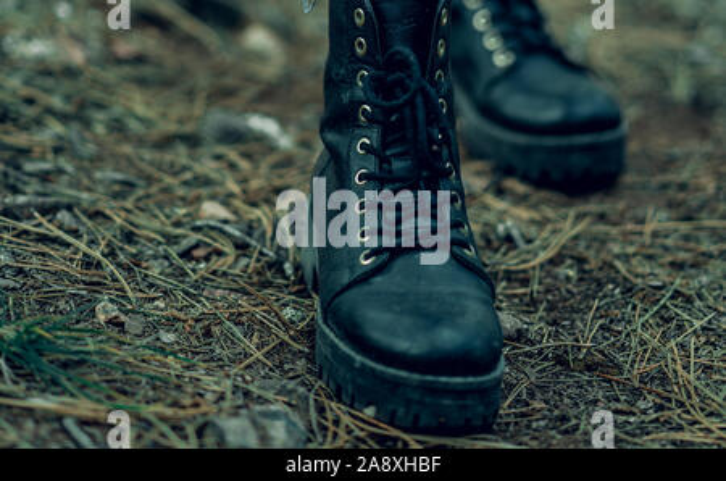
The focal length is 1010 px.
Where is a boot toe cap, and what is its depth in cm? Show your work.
Pixel: (421, 323)
Endpoints: (328, 312), (500, 333)
Size in pixels = √((500 - 328)² + (333 - 312)²) = 173 px
Actual size ≈ 10.1 cm
Distance from the camera = focal length · actual size / size in pixels = 1010 · 10.1 / 173 = 59.0 cm
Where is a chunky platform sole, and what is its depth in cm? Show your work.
Pixel: (402, 384)
Endpoints: (317, 342), (489, 426)
Size in pixels = √((489 - 317)² + (426 - 342)²) = 191 px
Actual size ≈ 10.9 cm
Distance from the camera = focal length · actual size / size in pixels = 1010 · 10.9 / 191 = 57.6 cm
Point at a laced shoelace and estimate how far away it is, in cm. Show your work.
Pixel: (408, 134)
Endpoints: (396, 47), (421, 247)
Size in pixels = √((421 - 396)² + (247 - 47)²) = 202 px
Actual size ≈ 12.7 cm
Distance from the camera = focal length · actual size / size in pixels = 1010 · 12.7 / 202 = 63.5 cm
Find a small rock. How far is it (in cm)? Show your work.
Pixel: (258, 430)
Endpoints: (205, 430), (304, 430)
Size in pixels = 304 - 205 = 99 px
Actual size ≈ 5.4 cm
Distance from the camera = focal length · actual size / size in pixels = 1010 · 5.4 / 99 = 55.1 cm
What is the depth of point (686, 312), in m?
0.71
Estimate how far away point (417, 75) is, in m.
0.62
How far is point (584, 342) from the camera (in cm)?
67.8
